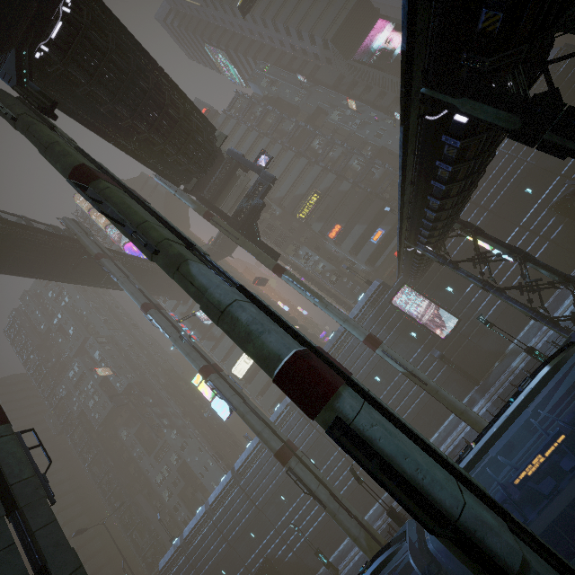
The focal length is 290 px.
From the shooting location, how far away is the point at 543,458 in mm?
7453

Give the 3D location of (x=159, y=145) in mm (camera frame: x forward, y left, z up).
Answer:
(19719, 8781, 9767)

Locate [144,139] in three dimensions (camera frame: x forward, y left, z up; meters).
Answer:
(19.70, 9.82, 10.13)

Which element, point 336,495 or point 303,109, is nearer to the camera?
point 336,495

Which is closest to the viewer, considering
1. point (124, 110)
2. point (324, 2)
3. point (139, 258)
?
point (124, 110)

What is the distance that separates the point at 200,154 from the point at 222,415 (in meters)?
21.1

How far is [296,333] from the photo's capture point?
6.79 metres

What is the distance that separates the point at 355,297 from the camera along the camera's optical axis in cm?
4425

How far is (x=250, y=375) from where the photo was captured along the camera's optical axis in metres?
49.2

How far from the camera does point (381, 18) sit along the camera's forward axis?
1933 inches

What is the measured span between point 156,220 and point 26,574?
36.4ft

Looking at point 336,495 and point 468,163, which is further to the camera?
point 336,495

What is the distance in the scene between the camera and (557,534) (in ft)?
29.2

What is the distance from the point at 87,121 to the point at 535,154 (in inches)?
1535

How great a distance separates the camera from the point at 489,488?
16.1 meters

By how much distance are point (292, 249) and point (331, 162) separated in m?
16.9

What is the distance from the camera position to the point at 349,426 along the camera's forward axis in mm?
5145

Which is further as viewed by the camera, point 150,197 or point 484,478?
point 150,197

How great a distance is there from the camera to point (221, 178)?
31266mm

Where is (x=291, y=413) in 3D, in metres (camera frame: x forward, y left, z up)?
(34.56, -0.49, -15.18)

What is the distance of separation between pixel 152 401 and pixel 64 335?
32179mm

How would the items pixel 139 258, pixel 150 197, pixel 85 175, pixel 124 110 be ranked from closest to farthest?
pixel 85 175 < pixel 124 110 < pixel 139 258 < pixel 150 197

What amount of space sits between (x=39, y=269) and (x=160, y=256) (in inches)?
1333
